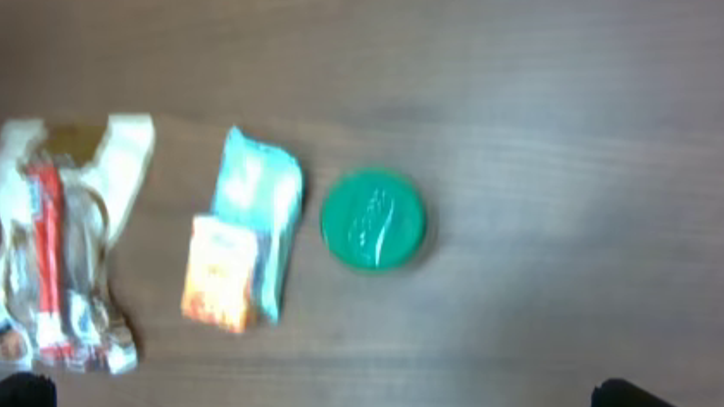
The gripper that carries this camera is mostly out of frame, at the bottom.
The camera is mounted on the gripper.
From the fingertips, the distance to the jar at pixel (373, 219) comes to 24.5cm.
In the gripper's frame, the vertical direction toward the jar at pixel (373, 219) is down.
